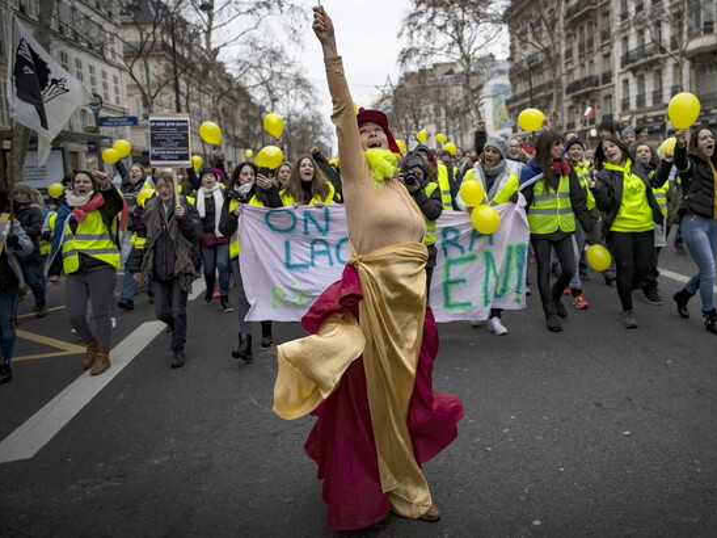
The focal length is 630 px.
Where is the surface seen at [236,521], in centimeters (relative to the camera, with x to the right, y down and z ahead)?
(-56, 116, 289)

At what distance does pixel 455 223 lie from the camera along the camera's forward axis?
6.30 m

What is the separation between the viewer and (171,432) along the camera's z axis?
4.05 m

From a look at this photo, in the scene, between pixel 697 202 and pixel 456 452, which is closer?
pixel 456 452

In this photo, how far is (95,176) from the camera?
559cm

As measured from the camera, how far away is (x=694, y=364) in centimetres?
476

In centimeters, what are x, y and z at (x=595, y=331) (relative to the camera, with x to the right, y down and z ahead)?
(229, 60, 601)

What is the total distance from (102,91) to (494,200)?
4399 cm

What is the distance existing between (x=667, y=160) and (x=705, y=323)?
1606 millimetres

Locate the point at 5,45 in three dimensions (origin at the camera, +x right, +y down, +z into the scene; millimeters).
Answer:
(-15936, -10106, 28572)

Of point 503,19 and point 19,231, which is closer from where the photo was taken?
point 19,231

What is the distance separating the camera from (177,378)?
527 centimetres

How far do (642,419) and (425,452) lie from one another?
65.3 inches

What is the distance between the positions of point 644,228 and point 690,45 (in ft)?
115

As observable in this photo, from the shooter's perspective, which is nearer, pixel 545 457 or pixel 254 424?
pixel 545 457

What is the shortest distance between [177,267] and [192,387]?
4.28ft

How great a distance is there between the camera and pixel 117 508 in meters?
3.10

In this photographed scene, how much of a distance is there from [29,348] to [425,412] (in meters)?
5.45

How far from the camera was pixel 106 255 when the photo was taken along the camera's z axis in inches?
223

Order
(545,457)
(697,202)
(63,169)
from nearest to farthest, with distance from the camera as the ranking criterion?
(545,457), (697,202), (63,169)

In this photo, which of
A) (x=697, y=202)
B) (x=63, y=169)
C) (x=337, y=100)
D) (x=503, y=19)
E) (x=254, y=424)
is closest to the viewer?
(x=337, y=100)

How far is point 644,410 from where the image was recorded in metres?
3.91

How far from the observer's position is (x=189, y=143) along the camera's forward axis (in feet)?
25.3
